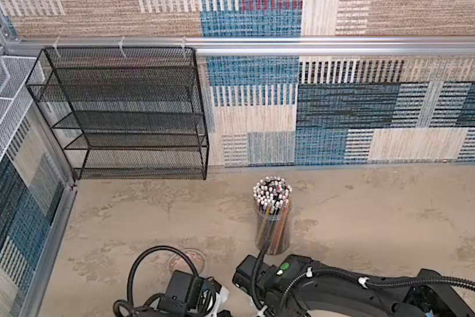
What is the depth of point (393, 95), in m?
1.09
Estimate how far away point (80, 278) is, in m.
1.02
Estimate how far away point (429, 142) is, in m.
1.21
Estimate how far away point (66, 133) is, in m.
1.16
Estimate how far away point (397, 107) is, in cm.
112.9
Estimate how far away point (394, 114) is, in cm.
114.0
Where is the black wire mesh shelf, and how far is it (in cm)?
(114, 112), 111.4 cm
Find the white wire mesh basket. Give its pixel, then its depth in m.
(3, 91), 0.911 m
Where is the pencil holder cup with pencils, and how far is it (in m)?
(271, 194), 0.922 m
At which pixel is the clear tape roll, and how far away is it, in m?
(185, 264), 0.883 m
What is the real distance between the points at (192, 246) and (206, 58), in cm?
43.9
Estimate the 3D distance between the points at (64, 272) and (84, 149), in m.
0.33
